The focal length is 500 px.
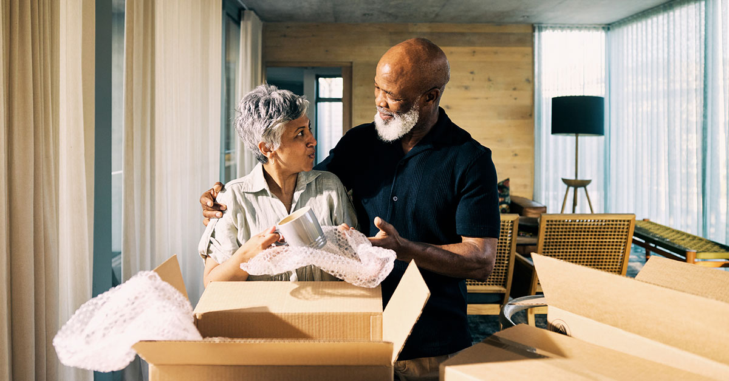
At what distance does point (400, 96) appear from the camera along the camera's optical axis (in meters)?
1.34

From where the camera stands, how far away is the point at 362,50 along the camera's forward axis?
6367mm

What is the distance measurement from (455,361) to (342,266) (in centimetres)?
29

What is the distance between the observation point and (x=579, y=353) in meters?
0.66

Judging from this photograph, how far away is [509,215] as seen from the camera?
2842 mm

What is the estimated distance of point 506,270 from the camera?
3.06 m

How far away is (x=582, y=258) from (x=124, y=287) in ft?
9.55

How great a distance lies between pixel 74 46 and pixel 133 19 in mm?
642

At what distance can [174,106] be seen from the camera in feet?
10.4

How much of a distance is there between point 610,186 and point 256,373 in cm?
676

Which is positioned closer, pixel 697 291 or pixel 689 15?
pixel 697 291

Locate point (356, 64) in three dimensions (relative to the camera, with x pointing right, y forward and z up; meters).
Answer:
(-0.10, 6.38, 1.61)

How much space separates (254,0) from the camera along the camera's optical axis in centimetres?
525

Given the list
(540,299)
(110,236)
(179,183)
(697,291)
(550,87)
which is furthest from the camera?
(550,87)

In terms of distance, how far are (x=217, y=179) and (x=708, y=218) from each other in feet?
15.2

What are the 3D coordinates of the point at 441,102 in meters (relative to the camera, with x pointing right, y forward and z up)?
(1.00, 6.45, 1.13)

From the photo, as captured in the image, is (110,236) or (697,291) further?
(110,236)

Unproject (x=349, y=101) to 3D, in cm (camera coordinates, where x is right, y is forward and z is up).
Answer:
(-19, 650, 115)

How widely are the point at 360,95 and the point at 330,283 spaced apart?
5.68 meters

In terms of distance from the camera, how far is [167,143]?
3053mm

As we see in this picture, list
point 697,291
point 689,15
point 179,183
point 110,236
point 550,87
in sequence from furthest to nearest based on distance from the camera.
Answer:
point 550,87
point 689,15
point 179,183
point 110,236
point 697,291

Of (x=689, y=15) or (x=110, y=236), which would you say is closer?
(x=110, y=236)

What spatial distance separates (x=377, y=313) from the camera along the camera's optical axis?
777 mm
